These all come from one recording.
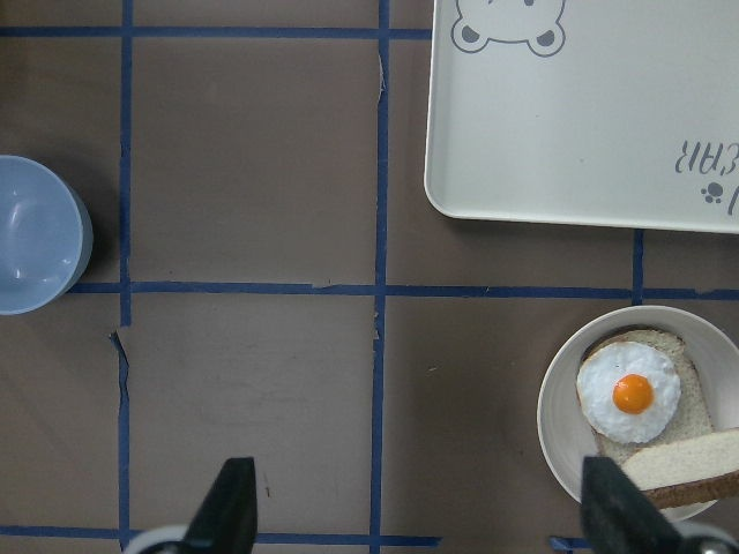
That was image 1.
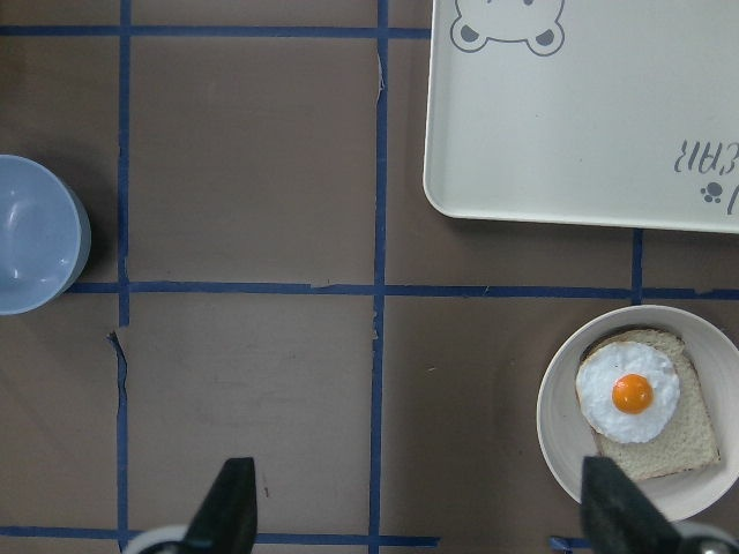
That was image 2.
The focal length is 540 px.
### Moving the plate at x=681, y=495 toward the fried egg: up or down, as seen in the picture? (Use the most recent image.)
up

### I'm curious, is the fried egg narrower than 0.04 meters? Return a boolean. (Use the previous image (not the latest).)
false

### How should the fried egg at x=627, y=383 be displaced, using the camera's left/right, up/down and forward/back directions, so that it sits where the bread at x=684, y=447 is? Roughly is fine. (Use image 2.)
right 0.06 meters / down 0.06 meters / forward 0.01 meters

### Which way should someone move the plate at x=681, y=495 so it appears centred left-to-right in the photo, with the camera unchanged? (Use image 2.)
left

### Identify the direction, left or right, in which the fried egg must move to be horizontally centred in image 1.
left

